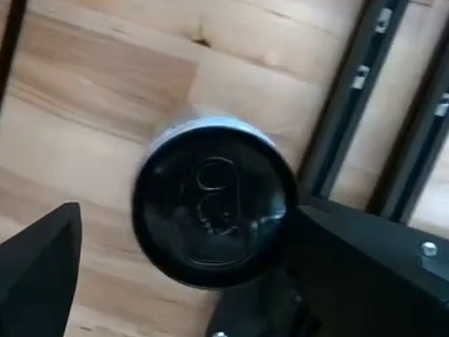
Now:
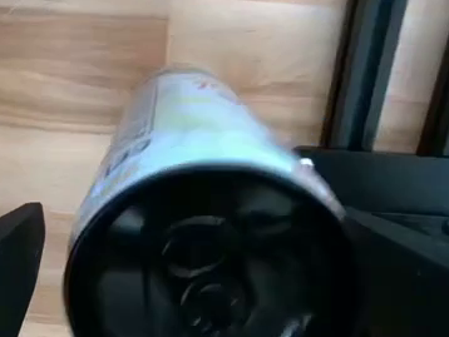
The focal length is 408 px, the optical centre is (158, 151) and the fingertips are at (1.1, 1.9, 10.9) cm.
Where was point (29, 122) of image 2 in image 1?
[71, 116]
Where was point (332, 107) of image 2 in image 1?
[305, 160]
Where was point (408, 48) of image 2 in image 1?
[367, 129]
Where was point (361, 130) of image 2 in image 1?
[322, 182]
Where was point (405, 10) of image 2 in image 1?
[368, 101]
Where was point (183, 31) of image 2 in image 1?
[207, 77]
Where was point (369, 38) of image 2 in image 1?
[339, 114]
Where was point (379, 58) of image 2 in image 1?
[344, 131]
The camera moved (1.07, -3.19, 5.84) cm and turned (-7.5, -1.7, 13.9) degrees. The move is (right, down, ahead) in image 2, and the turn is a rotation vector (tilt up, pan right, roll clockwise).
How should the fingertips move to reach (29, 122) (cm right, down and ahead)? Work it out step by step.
Same point in image 1: (71, 116)
Lens distortion: small
With the camera's turn undone = (71, 116) rotated by (7.5, 1.7, -13.9) degrees = (70, 83)
Parallax in x = 70 - 29 = 41 px
Pixels from centre = 70 - 158 = -88 px
Depth = (focal length × move right - pixels from centre × move ahead) / parallax = (408 × 1.07 - (-88) × 5.84) / 41 = (436.56 - (-513.92)) / 41 = 950.48 / 41 = 23.2 cm
Right of the camera = (x - centre x) × depth / focal length = (29 - 158) × 23.2 / 408 = -7.3 cm
Down from the camera = (y - centre y) × depth / focal length = (122 - 151) × 23.2 / 408 = -1.6 cm
Offset = (right, down, depth) - fingertips = (-7.3, -1.6, 23.2) - (1.1, 1.9, 10.9) = (-8.4, -3.5, 12.3) cm
Between the fingers? no
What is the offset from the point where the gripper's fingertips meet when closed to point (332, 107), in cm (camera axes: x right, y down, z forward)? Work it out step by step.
Same point in image 1: (305, 160)
Lens distortion: small
With the camera's turn undone = (305, 160) rotated by (7.5, 1.7, -13.9) degrees = (312, 69)
Parallax in y = 69 - 107 = -38 px
Pixels from centre = 69 - 151 = -82 px
Depth = (focal length × move down - pixels from centre × move ahead) / parallax = (408 × (-3.19) - (-82) × 5.84) / (-38) = (-1301.52 - (-478.88)) / (-38) = -822.64 / (-38) = 21.6 cm
Right of the camera = (x - centre x) × depth / focal length = (332 - 158) × 21.6 / 408 = 9.2 cm
Down from the camera = (y - centre y) × depth / focal length = (107 - 151) × 21.6 / 408 = -2.3 cm
Offset = (right, down, depth) - fingertips = (9.2, -2.3, 21.6) - (1.1, 1.9, 10.9) = (8.1, -4.2, 10.7) cm
Between the fingers? no
